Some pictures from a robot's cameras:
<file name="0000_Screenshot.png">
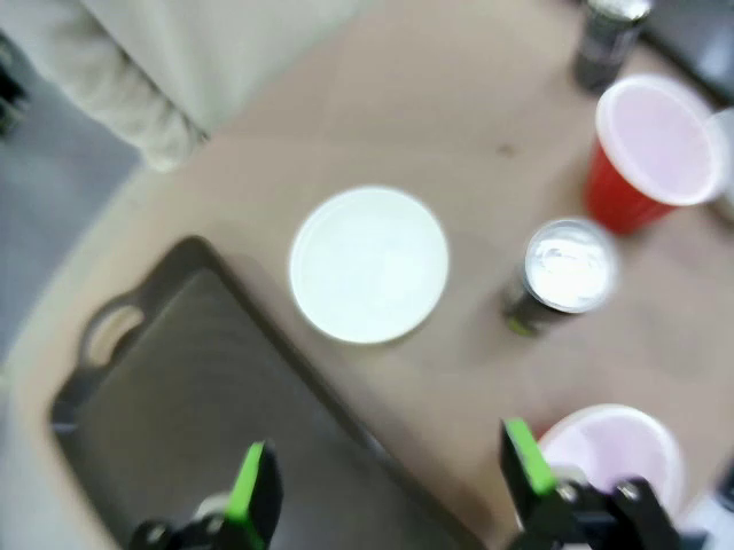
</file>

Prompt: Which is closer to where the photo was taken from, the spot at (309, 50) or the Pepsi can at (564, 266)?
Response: Pepsi can at (564, 266)

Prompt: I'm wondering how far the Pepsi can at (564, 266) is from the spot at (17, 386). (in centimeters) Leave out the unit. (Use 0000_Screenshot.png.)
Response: 60.1

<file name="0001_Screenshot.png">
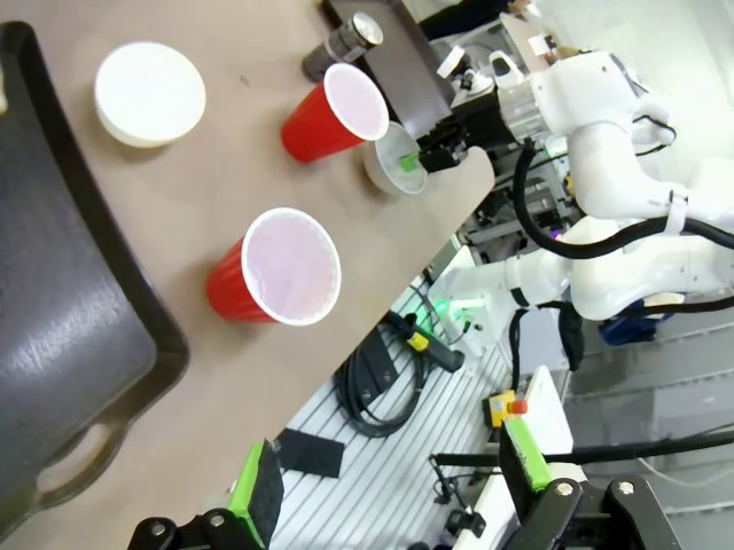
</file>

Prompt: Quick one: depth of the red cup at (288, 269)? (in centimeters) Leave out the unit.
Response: 39.1

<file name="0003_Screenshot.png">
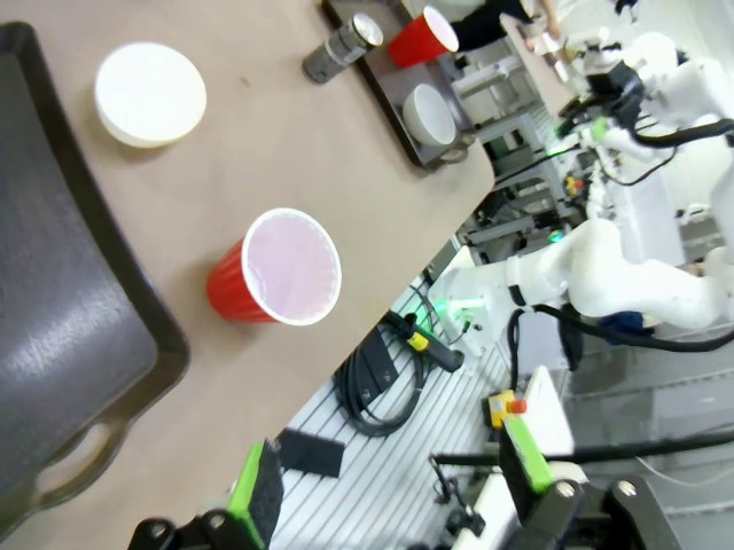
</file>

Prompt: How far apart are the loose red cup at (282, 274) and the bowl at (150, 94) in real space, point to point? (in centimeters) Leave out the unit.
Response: 21.5

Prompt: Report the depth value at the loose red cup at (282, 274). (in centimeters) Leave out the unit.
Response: 39.8

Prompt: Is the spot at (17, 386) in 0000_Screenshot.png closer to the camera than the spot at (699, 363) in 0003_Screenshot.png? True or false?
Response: True.

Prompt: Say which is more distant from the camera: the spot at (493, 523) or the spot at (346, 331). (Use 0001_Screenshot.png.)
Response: spot at (493, 523)

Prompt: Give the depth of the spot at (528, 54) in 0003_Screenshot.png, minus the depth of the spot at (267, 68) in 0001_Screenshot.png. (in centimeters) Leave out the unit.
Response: 123.8

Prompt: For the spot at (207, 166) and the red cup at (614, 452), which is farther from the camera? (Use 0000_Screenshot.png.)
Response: spot at (207, 166)

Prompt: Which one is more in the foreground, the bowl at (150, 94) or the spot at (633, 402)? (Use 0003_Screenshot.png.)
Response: bowl at (150, 94)

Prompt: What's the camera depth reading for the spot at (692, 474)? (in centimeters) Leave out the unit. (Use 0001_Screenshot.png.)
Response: 193.5

